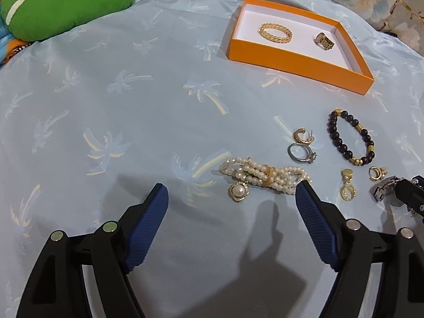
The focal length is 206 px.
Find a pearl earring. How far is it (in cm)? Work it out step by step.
Position in the image: (239, 191)
Edges: (231, 198), (246, 184)
Apparent span = √((246 − 231)² + (198 − 184)²) = 21 px
True span ≈ 1.4 cm
Distance from the camera = focal length × true span / apparent span = 206 × 1.4 / 21 = 13.7 cm
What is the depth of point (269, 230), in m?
0.121
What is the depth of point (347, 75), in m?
0.236
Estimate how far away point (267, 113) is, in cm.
19.5
